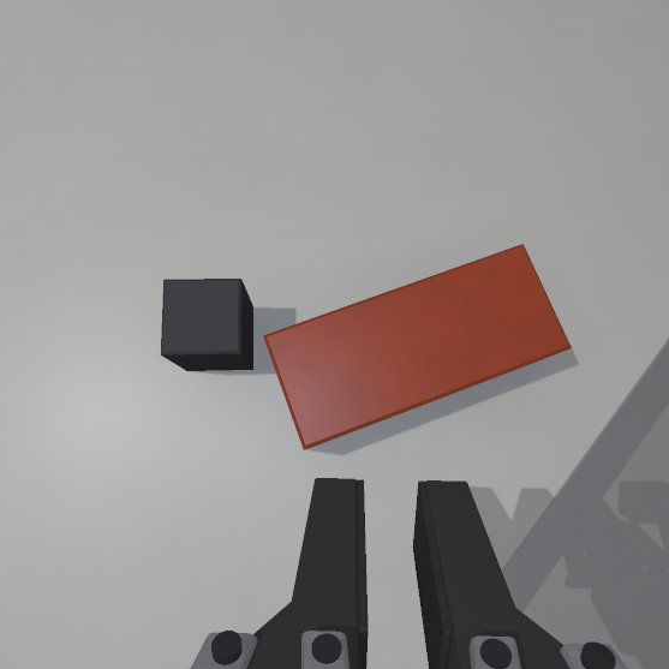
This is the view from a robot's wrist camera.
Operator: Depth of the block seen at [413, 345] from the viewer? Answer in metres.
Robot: 0.228 metres
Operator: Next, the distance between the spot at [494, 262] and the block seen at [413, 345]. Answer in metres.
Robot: 0.052 metres
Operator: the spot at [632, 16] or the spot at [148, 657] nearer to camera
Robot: the spot at [148, 657]
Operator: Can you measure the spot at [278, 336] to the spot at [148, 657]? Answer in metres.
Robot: 0.152 metres
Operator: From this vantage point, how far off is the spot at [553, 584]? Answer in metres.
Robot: 0.900 metres
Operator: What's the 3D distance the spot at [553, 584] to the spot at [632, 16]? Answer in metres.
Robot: 0.862 metres
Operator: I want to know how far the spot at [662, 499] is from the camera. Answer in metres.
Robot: 0.935 metres
